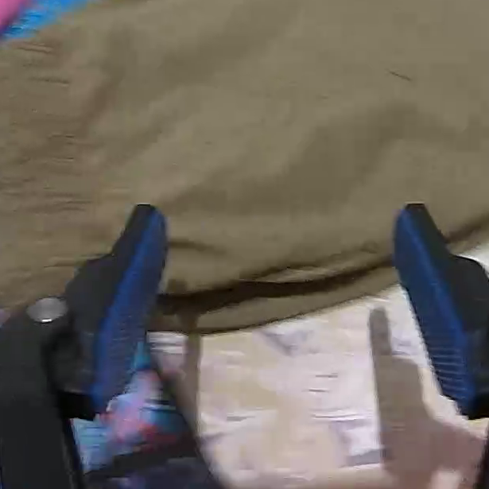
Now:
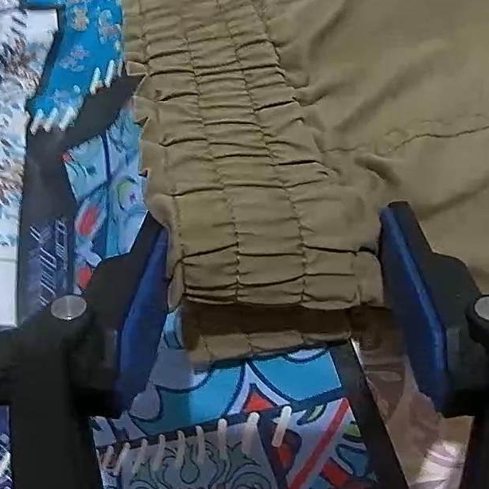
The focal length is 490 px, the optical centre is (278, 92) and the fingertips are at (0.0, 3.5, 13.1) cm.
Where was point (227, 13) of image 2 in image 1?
[32, 90]
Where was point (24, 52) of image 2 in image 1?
out of view
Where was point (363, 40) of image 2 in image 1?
[153, 96]
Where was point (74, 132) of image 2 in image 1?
out of view
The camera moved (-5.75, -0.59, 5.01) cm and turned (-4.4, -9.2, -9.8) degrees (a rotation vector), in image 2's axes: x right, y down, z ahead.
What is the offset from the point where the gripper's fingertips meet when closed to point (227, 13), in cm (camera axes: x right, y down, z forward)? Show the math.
Match in image 1: (32, 90)
Lens distortion: too large to triangulate
Estimated depth ≈ 18.0 cm
Right of the camera = (x - centre x) · depth / focal length = (227 - 278) · 18.0 / 490 = -1.9 cm
Down from the camera = (y - centre y) · depth / focal length = (13 - 92) · 18.0 / 490 = -2.9 cm
Offset = (right, down, depth) - fingertips = (-1.9, -2.9, 18.0) - (0.0, 3.5, 13.1) = (-1.9, -6.4, 4.9) cm
If I closed now, would that point be between the fingertips? no
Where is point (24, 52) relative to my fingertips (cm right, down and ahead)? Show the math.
Match in image 1: out of view, so can't triangulate
Estimated depth ≈ 30.1 cm
Right of the camera ≈ -17.3 cm
Down from the camera ≈ -2.7 cm
Offset = (right, down, depth) - fingertips = (-17.3, -2.7, 30.1) - (0.0, 3.5, 13.1) = (-17.3, -6.2, 17.0) cm
If I closed now, would that point be between the fingertips? no
